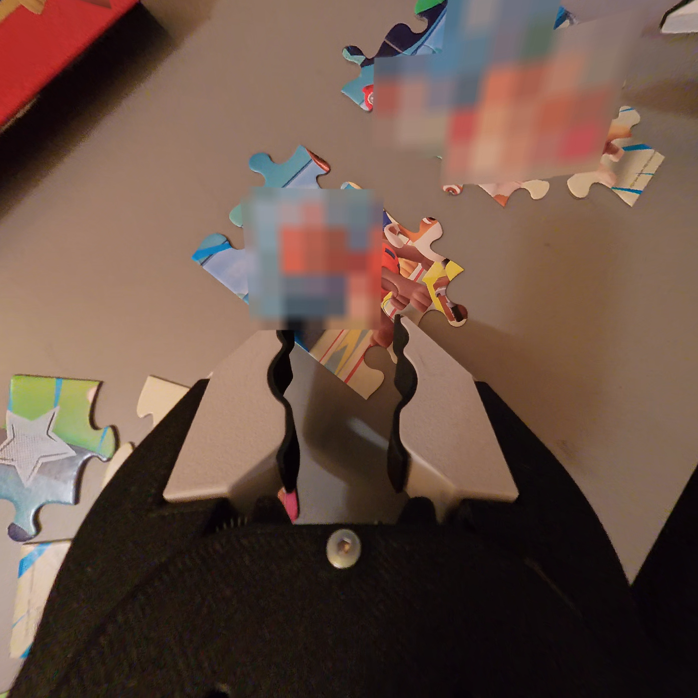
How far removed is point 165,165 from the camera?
0.528 ft

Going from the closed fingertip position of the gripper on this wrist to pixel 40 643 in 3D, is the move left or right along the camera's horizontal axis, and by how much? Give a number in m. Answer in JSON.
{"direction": "left", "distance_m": 0.045}

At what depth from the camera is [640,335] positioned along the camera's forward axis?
160 mm

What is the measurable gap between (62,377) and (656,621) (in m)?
0.310

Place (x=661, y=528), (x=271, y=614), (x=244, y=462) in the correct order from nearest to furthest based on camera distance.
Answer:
(x=271, y=614), (x=244, y=462), (x=661, y=528)

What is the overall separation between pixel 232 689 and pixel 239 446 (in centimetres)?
4.2

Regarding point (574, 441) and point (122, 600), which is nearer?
point (122, 600)

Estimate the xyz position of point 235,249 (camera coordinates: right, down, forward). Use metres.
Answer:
(-0.061, -0.054, 0.157)

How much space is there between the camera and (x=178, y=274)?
154mm

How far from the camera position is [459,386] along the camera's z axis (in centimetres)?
9.1

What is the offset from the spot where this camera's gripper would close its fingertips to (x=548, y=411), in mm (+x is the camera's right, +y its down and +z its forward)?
(104, 47, 0)

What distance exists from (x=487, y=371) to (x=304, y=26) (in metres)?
0.228

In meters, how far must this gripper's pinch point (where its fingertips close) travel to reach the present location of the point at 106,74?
0.197

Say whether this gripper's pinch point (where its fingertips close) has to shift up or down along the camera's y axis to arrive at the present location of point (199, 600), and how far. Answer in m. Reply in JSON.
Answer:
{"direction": "down", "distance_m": 0.052}

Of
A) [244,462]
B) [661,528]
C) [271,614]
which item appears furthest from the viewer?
[661,528]

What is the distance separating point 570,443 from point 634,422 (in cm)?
3.7

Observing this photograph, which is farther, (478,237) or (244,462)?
(478,237)

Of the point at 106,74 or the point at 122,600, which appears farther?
the point at 106,74

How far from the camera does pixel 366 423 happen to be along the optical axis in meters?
0.149

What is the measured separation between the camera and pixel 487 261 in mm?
162

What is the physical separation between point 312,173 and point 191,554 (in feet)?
0.577

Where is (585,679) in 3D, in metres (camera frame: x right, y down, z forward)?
(0.031, 0.043, 0.038)

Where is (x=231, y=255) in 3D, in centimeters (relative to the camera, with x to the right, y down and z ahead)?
(-6.3, -5.0, 15.7)

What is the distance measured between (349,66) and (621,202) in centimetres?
17.7

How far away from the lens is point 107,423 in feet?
0.474

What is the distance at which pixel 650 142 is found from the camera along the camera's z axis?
0.174 m

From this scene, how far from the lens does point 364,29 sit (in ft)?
0.577
